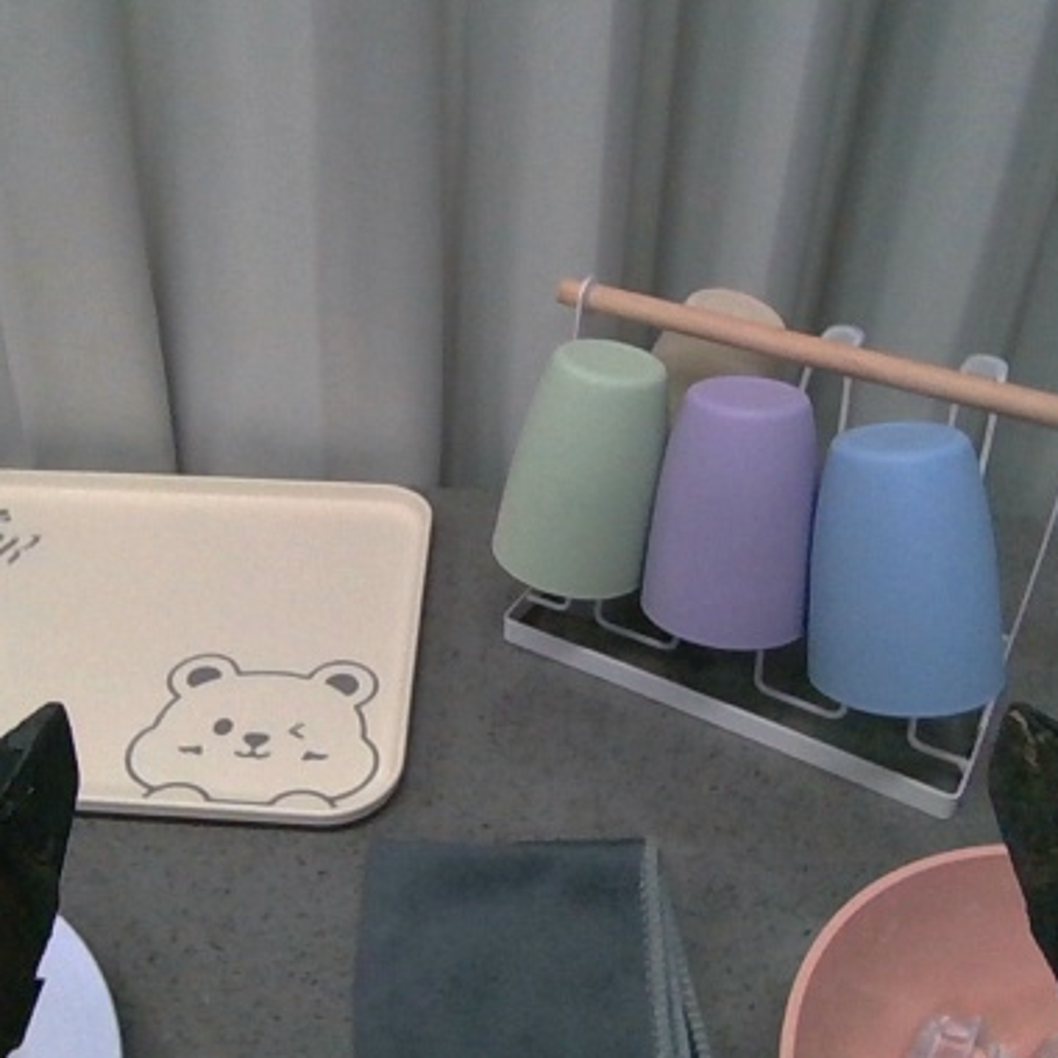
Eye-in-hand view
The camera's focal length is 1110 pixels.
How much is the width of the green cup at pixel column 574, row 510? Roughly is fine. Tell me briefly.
Somewhere near 69 mm.
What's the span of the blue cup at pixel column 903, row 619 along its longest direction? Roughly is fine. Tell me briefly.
It's about 119 mm long.
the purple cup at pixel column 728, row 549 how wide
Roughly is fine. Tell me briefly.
About 66 mm across.
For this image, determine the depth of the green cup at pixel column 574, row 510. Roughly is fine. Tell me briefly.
It's roughly 513 mm from the lens.
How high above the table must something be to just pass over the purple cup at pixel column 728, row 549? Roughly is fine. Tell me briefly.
It reaches 166 mm.
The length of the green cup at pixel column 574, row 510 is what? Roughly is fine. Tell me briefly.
122 mm end to end.
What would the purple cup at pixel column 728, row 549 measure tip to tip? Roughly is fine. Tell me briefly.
Probably 118 mm.
